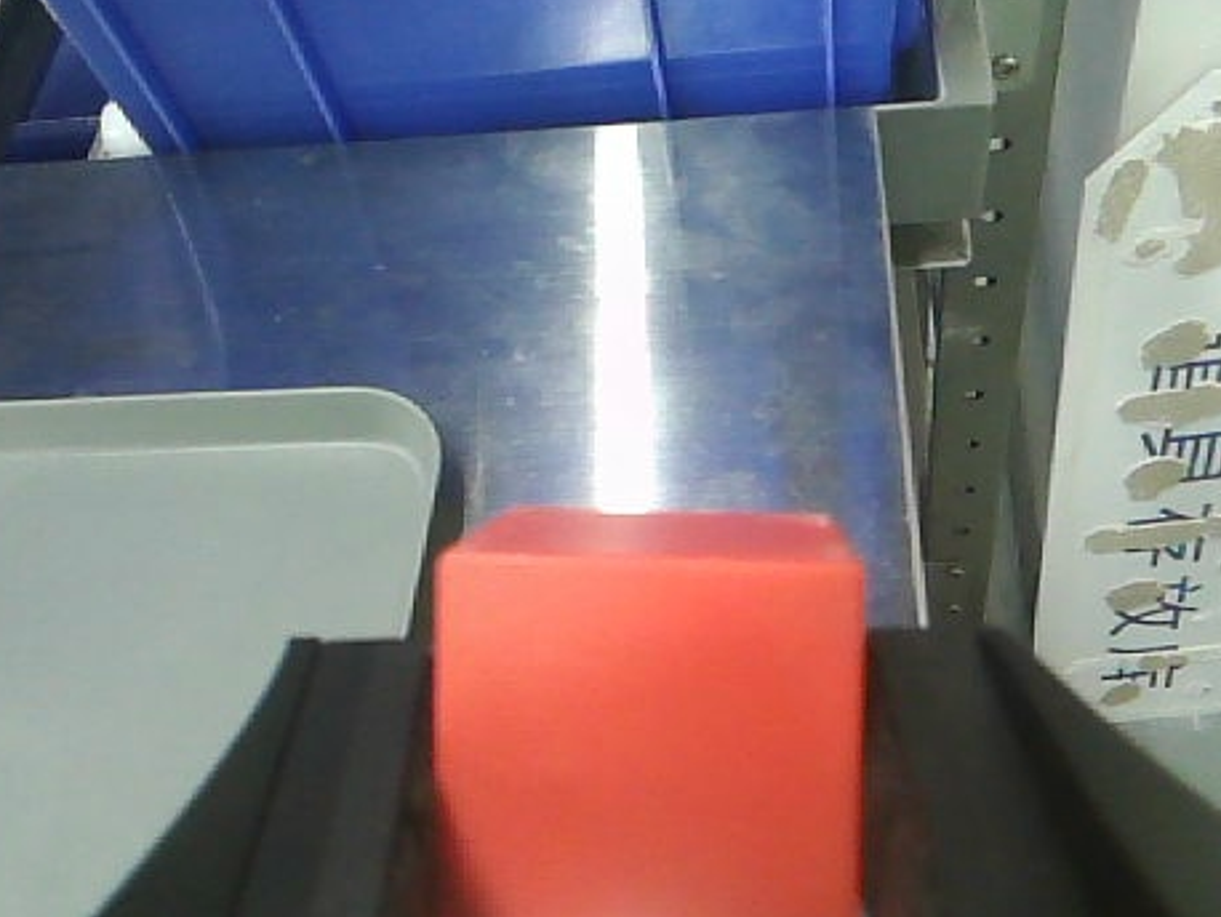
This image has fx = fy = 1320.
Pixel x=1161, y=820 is 22 centimeters above the work surface.
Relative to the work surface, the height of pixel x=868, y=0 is 4 centimeters.
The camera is 31 centimeters above the work surface.
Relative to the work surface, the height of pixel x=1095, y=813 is 22 centimeters.
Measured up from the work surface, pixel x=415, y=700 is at 22 centimeters.
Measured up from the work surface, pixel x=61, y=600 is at 0 centimeters.
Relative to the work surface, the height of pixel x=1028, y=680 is 21 centimeters.
